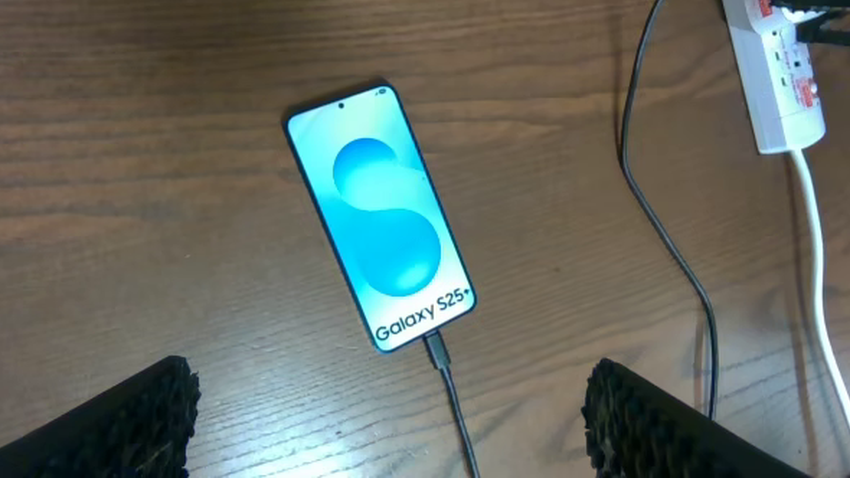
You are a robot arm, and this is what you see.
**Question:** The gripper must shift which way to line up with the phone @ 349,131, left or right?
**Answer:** left

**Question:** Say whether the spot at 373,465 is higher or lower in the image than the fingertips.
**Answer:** lower

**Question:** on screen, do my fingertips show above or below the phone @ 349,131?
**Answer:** below

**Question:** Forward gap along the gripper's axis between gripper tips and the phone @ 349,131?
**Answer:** 8.3 inches

